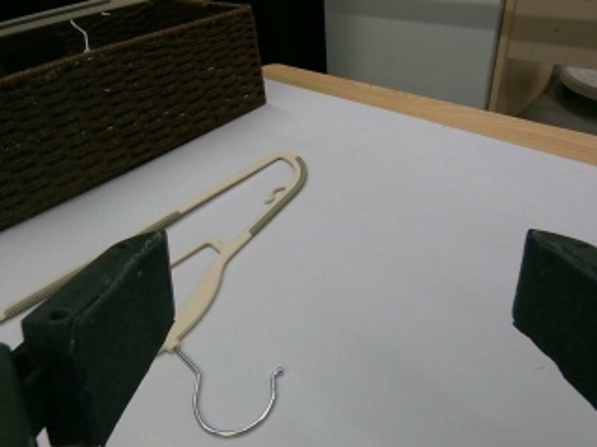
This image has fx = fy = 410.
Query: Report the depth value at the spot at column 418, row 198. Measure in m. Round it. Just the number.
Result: 0.35
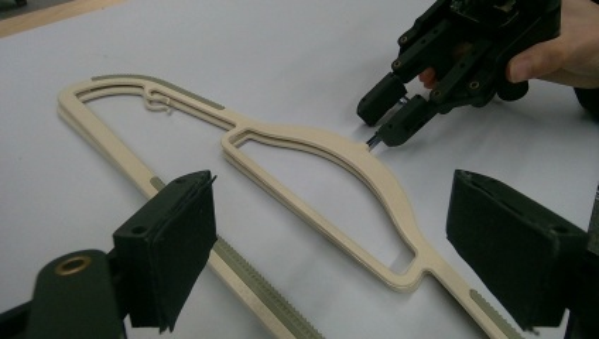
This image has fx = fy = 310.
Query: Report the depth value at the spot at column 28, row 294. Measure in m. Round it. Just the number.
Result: 0.15
